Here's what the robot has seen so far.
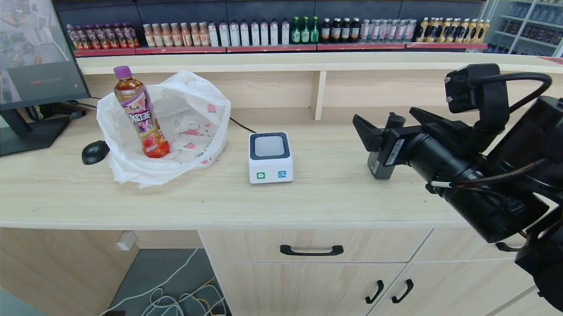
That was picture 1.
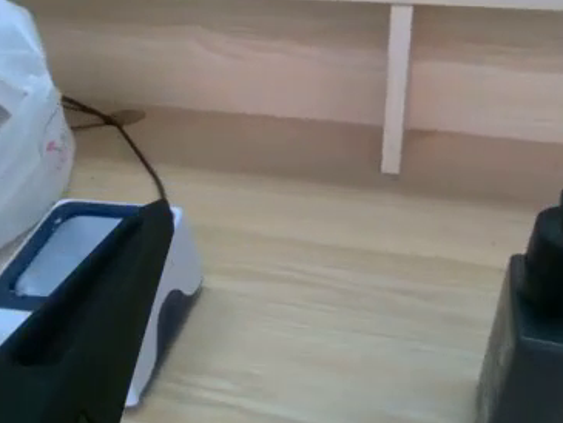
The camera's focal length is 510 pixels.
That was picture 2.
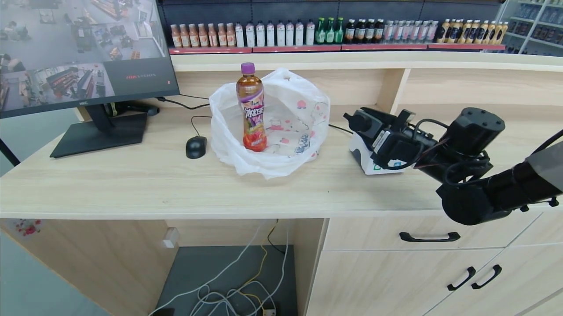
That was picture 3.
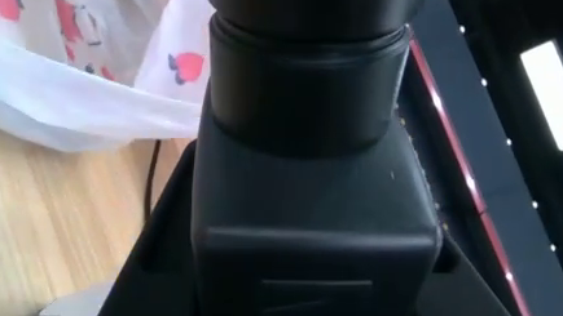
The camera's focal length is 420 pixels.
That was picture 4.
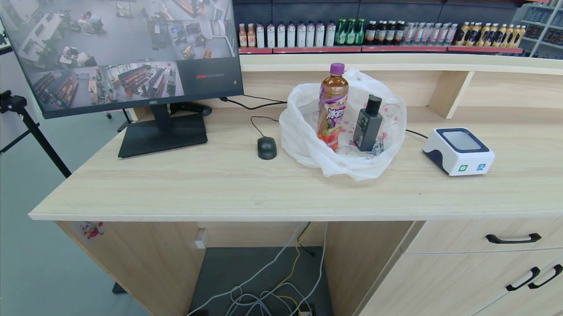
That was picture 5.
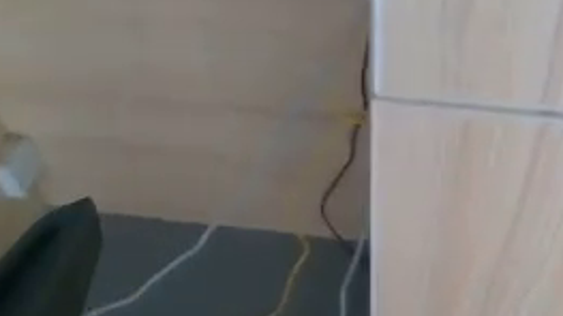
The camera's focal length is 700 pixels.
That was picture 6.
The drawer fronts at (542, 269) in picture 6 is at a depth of 492mm.
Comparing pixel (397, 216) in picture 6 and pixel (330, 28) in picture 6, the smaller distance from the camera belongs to pixel (397, 216) in picture 6.
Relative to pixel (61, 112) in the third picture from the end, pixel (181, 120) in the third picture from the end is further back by 41mm.
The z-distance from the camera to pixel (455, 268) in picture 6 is 512mm.
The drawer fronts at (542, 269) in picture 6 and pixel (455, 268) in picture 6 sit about 62mm from each other.
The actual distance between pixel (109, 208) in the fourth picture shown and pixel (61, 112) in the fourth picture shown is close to 128mm.
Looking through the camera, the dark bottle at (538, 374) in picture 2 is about 206mm away.
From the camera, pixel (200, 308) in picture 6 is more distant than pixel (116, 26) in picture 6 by 225mm.
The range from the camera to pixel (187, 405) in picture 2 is 323mm.
